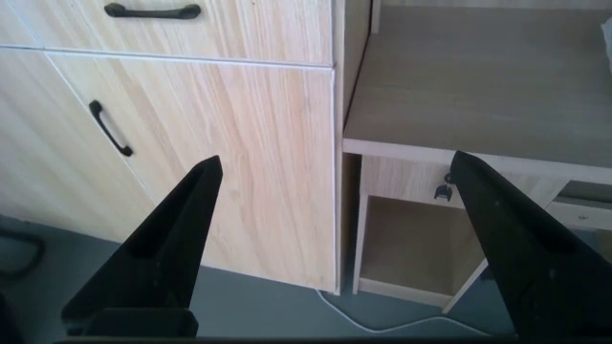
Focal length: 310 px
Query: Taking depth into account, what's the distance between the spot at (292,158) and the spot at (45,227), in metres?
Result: It's about 1.271 metres.
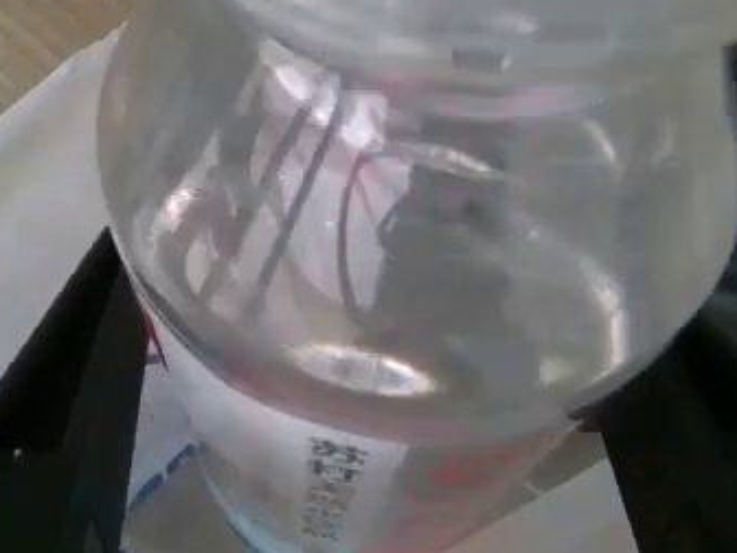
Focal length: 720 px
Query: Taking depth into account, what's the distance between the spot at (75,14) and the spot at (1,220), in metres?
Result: It's about 0.079 metres.
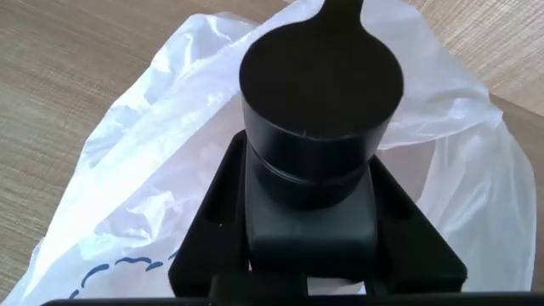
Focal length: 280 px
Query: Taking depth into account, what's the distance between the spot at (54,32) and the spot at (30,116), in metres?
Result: It's about 0.076 metres.
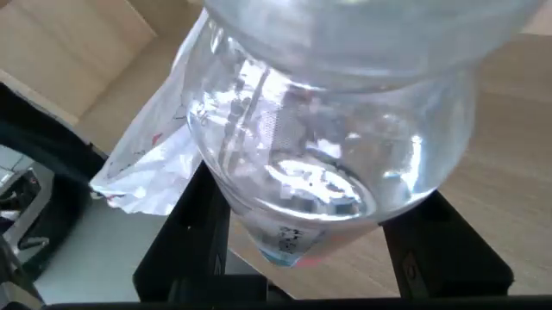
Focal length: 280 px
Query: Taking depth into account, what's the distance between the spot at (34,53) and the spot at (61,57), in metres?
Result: It's about 0.051 metres.
